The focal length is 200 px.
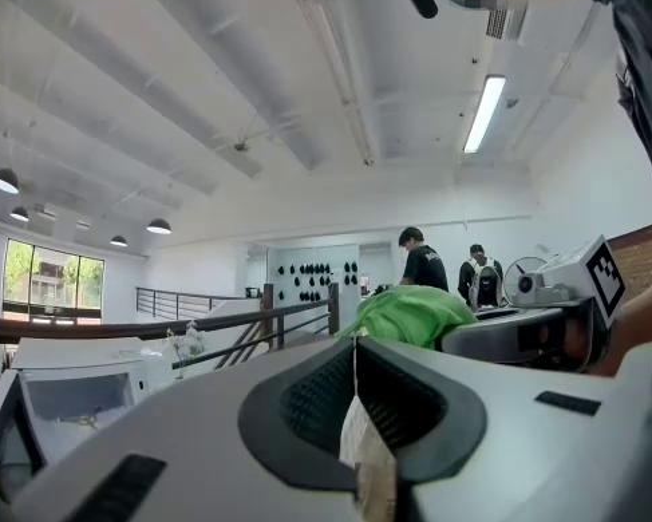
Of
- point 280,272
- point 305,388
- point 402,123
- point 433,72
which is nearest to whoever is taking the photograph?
point 305,388

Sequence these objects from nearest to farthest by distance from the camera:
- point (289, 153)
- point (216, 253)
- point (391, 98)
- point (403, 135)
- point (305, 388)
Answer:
1. point (305, 388)
2. point (391, 98)
3. point (403, 135)
4. point (289, 153)
5. point (216, 253)

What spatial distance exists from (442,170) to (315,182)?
7.940 ft

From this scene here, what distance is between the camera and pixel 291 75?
1.921m

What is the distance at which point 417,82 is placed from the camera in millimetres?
1709

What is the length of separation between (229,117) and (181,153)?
149.8 centimetres

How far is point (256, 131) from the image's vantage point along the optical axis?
286.1 centimetres

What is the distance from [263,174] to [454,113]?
152.50 inches

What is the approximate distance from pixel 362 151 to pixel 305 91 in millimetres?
1365

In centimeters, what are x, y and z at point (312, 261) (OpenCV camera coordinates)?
(-38.4, 2.1, 577.5)

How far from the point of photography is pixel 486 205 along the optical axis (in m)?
2.719

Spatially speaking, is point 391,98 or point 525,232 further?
point 525,232

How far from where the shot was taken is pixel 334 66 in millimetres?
1604

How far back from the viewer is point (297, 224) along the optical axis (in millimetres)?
3844

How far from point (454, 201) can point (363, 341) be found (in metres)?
3.695

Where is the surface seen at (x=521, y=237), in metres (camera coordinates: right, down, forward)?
(3.290, -0.327, 2.495)

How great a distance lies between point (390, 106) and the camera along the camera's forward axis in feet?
7.097

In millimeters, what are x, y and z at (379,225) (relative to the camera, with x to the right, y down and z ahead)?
(913, -607, 3337)

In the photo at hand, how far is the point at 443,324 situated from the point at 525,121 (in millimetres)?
3745

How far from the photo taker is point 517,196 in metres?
2.503

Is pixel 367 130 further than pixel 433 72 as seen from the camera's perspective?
Yes

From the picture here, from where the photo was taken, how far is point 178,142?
298.1 cm

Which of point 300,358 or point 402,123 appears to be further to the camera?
point 402,123
